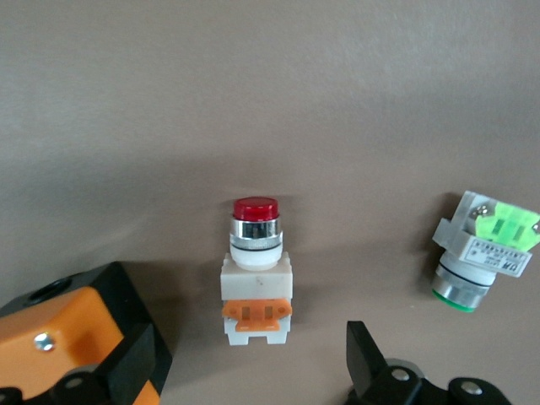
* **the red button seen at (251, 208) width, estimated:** 22 millimeters
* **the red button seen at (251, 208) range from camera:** 161 millimeters
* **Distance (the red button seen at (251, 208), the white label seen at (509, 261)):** 137 millimeters
